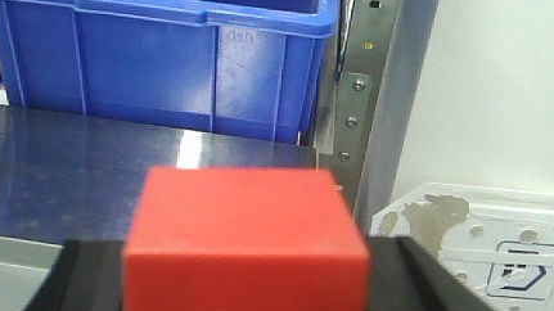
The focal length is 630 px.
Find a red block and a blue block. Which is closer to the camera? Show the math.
Red block: pixel (246, 260), depth ≈ 8.2 cm
Blue block: pixel (212, 44), depth ≈ 59.9 cm
Depths: 8.2 < 59.9
Answer: red block
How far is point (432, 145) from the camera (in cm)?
85.7
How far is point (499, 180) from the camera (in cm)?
86.8
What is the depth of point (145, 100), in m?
0.653
